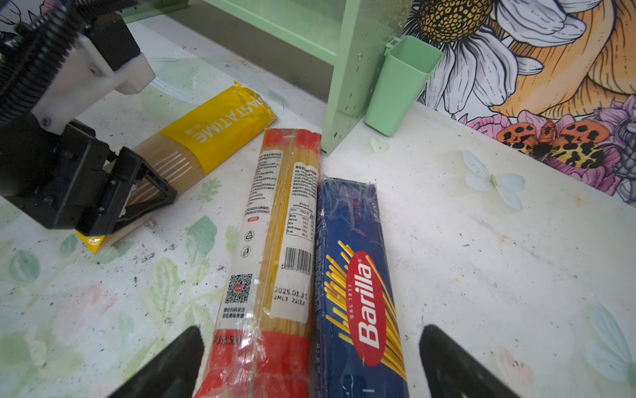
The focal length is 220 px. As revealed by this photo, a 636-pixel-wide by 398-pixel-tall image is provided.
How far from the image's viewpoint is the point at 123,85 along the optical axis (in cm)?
17.8

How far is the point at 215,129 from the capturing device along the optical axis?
284 millimetres

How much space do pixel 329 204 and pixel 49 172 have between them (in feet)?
0.713

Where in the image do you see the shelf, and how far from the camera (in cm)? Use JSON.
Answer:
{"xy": [350, 86], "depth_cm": 26.5}

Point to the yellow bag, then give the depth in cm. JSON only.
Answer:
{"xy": [220, 127], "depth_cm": 28.9}

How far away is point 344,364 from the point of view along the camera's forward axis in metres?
0.164

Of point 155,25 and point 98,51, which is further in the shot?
point 155,25

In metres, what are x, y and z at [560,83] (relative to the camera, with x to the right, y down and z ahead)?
(0.388, -0.185, 0.348)

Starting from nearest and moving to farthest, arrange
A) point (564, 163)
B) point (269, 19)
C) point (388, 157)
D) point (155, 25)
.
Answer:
point (269, 19)
point (388, 157)
point (564, 163)
point (155, 25)

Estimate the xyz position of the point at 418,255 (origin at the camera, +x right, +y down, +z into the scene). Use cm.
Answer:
(12.8, 5.1, 26.6)

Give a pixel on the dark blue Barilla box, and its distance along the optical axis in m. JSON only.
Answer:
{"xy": [357, 276], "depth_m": 0.195}

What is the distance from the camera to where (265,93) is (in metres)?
0.391

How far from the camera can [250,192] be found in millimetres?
252

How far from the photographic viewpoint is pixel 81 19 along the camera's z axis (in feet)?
0.444

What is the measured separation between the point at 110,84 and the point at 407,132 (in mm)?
390

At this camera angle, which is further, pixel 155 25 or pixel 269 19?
pixel 155 25

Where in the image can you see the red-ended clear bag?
(276, 241)

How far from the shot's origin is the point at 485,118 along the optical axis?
1.408 ft

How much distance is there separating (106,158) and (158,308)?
0.125 m

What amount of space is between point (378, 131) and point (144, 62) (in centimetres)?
31.9

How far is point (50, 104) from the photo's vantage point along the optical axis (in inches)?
5.75
